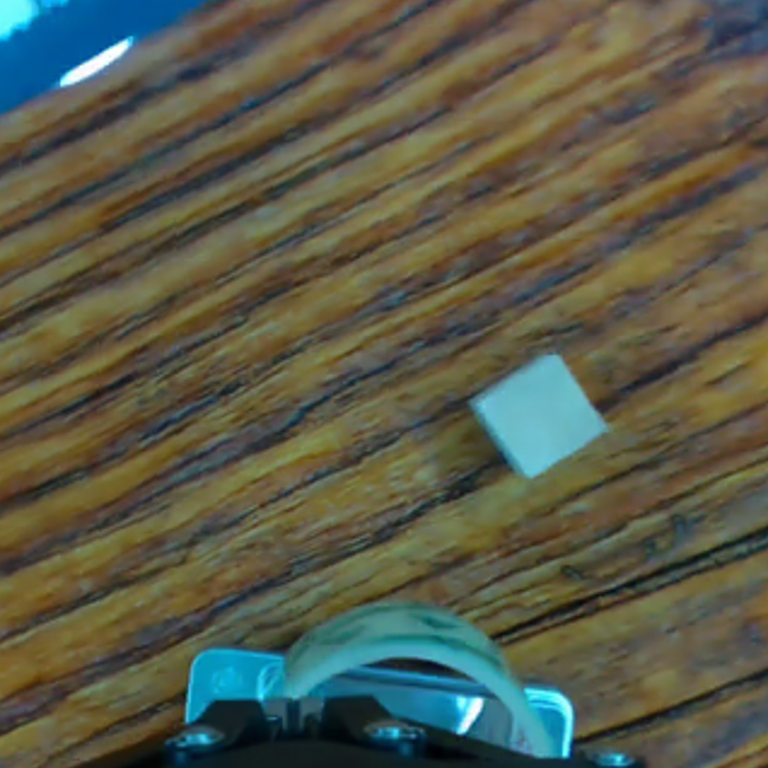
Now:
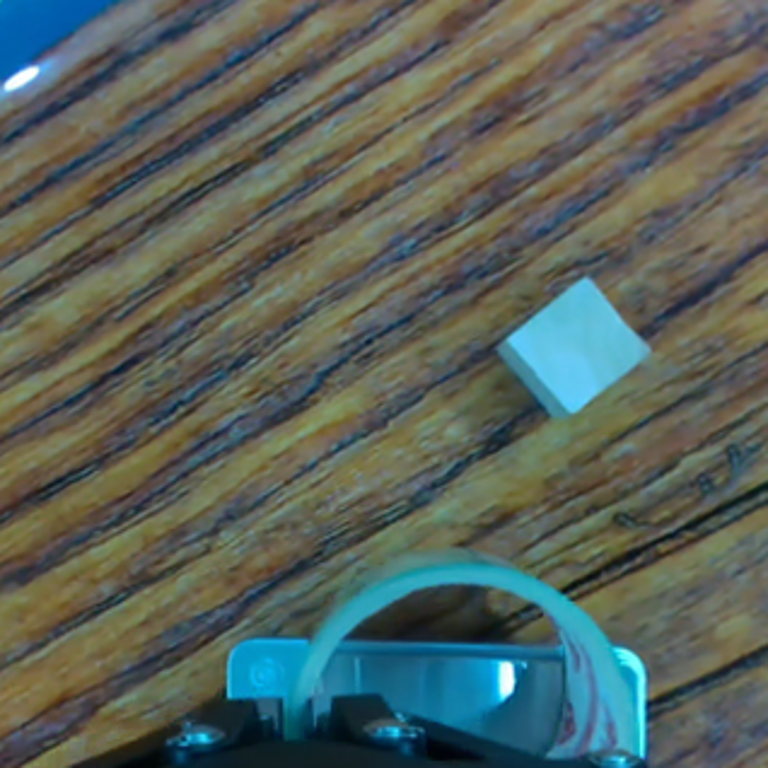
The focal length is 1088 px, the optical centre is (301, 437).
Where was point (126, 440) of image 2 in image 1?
[116, 452]
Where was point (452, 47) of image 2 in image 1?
[455, 114]
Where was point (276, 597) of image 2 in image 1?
[242, 610]
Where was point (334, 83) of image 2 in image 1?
[342, 135]
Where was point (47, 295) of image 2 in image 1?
[53, 309]
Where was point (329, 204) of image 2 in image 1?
[326, 250]
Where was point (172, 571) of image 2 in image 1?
[148, 576]
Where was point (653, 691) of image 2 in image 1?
[579, 731]
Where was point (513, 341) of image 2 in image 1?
[481, 403]
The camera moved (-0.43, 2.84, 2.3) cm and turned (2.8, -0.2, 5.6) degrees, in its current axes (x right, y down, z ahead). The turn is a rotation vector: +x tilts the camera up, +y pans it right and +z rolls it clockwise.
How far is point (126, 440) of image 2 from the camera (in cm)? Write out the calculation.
In image 1: (116, 452)
Lens distortion: small
Without the rotation = (116, 452) rotated by (-2.8, 0.2, -5.6) degrees = (124, 523)
Parallax in y = 523 - 440 = 83 px
Pixels from centre = 523 - 437 = 86 px
Depth = (focal length · move down - pixels from centre · move ahead) / parallax = (1088 · 2.84 - 86 · 2.3) / 83 = (3089.92 - 197.8) / 83 = 2892.12 / 83 = 34.8 cm
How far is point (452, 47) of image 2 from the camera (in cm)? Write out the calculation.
In image 1: (455, 114)
Lens distortion: small
Without the rotation = (455, 114) rotated by (-2.8, 0.2, -5.6) degrees = (428, 157)
Parallax in y = 157 - 47 = 110 px
Pixels from centre = 157 - 437 = -280 px
Depth = (focal length · move down - pixels from centre · move ahead) / parallax = (1088 · 2.84 - (-280) · 2.3) / 110 = (3089.92 - (-644)) / 110 = 3733.92 / 110 = 33.9 cm
